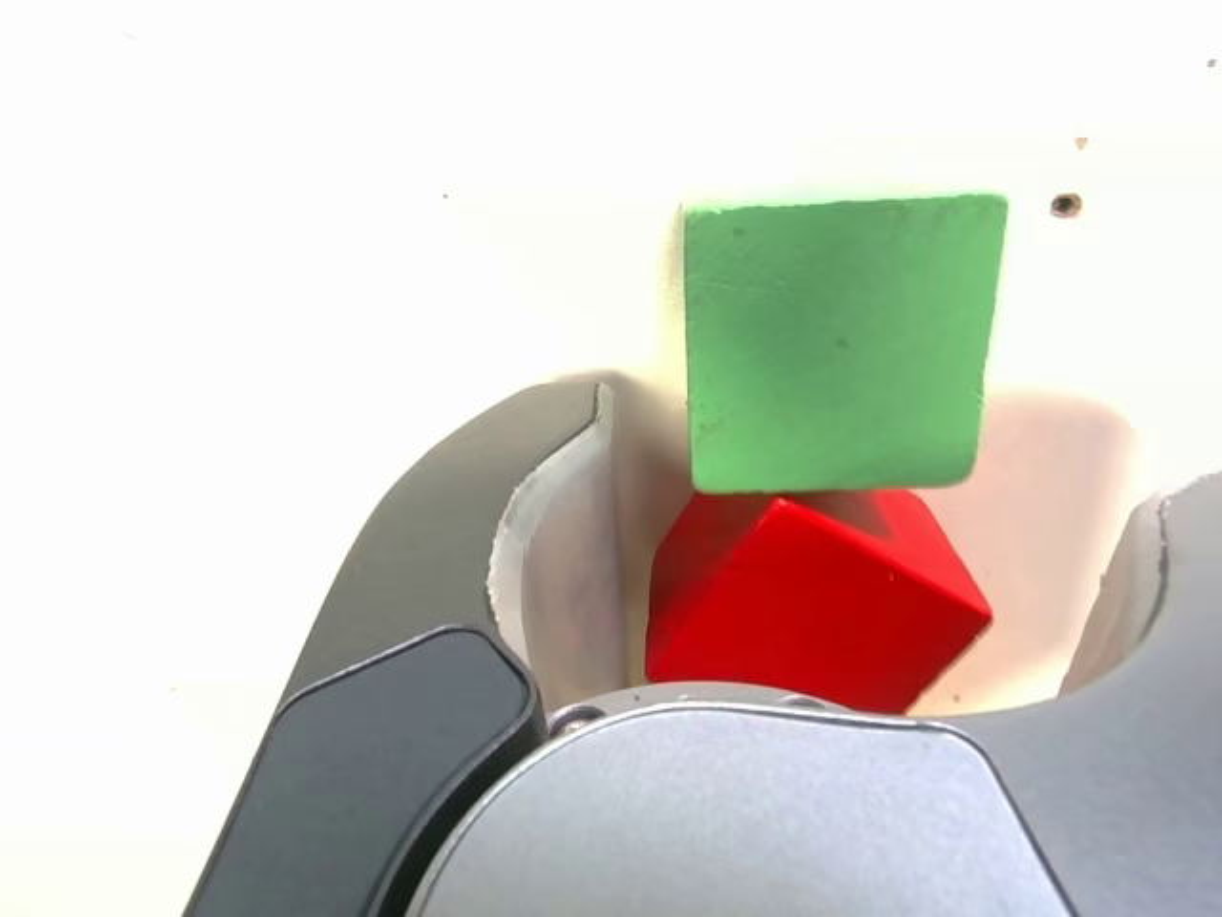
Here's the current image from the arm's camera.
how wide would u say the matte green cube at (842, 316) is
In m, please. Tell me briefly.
The matte green cube at (842, 316) is roughly 0.038m across.
